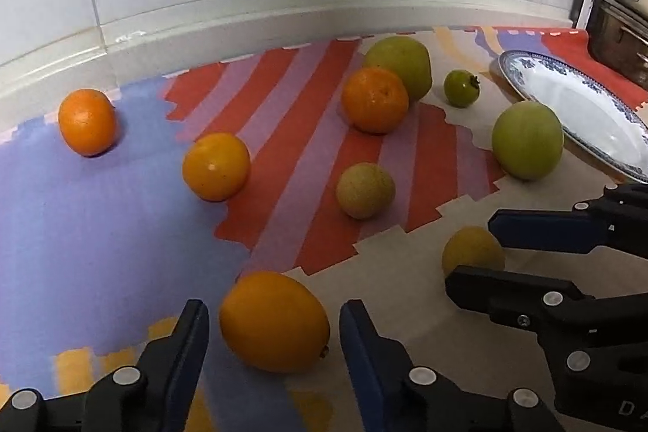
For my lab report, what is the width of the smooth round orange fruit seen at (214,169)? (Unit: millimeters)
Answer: 33 millimeters
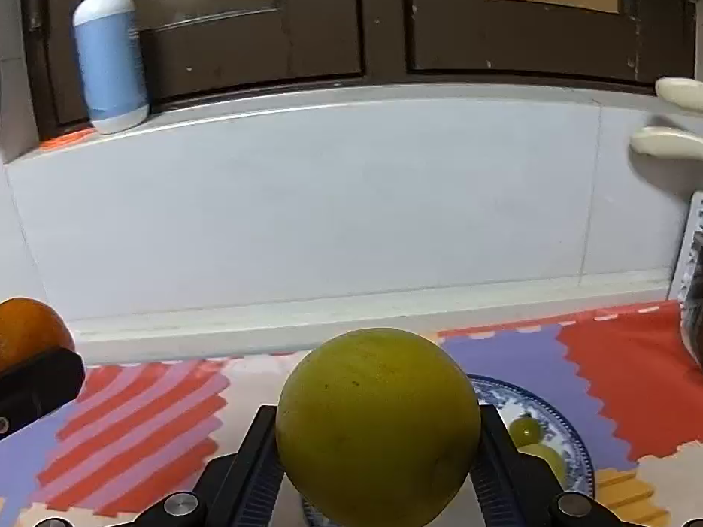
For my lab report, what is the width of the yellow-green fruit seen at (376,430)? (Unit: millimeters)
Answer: 46 millimeters
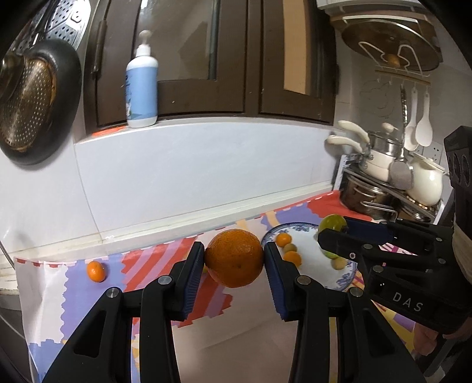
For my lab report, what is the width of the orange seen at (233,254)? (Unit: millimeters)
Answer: 37 millimeters
